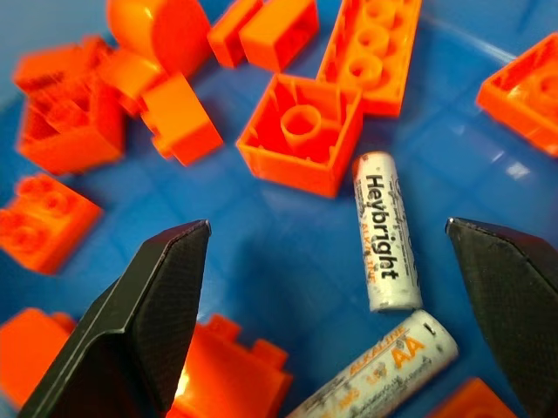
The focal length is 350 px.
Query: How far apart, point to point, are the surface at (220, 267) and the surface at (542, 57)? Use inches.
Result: 5.0 in
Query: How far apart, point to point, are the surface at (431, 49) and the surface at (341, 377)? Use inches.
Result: 4.8 in
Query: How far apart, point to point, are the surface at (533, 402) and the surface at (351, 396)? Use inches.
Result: 1.4 in
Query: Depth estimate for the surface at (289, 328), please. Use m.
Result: 0.100 m
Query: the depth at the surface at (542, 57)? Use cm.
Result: 11.4 cm
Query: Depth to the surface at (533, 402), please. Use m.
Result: 0.065 m
